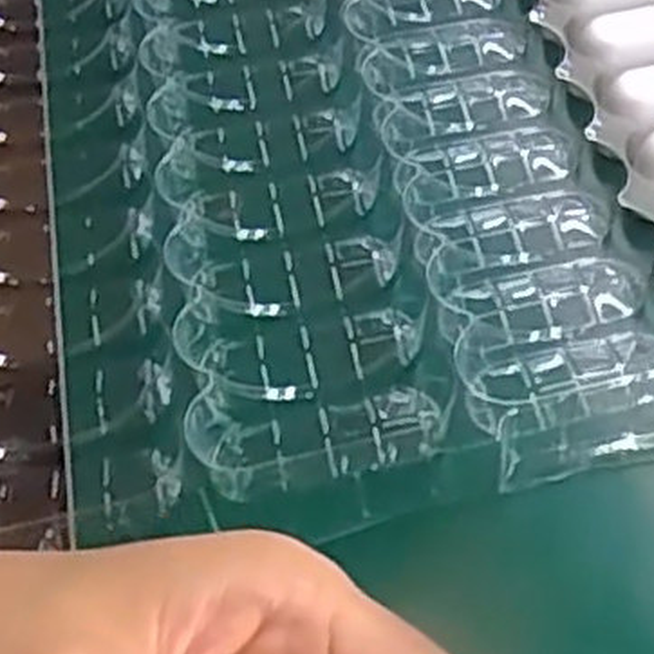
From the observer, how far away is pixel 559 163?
1.190 feet

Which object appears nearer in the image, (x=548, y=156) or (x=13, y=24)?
(x=548, y=156)

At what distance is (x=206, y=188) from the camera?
1.195ft

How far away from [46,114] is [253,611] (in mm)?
260

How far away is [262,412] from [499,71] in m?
0.167

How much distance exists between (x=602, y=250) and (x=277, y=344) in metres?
0.112

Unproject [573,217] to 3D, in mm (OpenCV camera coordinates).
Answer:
(84, -37, 348)

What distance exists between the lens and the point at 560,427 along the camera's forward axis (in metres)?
0.305

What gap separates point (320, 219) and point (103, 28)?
13.7 cm

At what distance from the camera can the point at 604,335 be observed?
1.054 feet

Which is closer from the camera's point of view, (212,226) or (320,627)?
(320,627)

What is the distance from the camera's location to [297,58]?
15.69 inches

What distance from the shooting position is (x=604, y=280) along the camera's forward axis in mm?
333

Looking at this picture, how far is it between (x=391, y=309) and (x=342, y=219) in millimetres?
42

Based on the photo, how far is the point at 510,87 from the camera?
38.6 cm

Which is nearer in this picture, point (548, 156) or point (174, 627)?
point (174, 627)

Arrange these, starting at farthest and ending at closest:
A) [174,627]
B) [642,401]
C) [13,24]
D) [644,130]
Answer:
[13,24] > [644,130] > [642,401] > [174,627]

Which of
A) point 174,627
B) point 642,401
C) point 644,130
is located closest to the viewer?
point 174,627

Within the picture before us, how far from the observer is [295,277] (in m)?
0.343

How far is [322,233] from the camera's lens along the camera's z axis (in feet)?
1.158

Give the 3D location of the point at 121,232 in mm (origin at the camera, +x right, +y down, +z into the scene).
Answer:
(-68, -33, 358)

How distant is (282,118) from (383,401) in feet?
0.410

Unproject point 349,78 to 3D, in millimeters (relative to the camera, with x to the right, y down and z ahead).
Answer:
(8, -94, 388)
